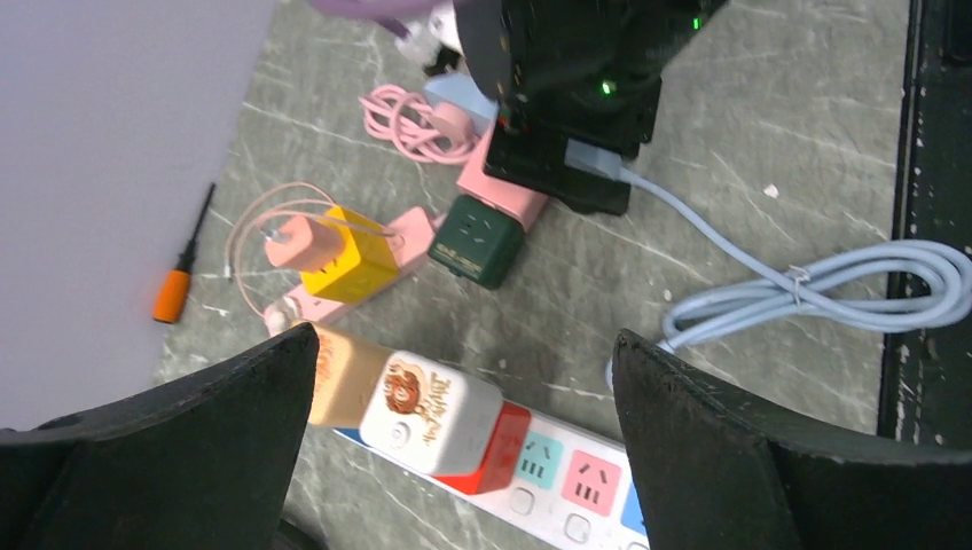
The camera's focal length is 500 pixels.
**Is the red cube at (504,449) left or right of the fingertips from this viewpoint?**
Right.

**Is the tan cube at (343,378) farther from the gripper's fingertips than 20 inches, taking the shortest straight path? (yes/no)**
No.

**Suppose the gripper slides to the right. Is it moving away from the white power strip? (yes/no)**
No.

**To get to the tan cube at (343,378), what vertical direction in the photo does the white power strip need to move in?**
Up.

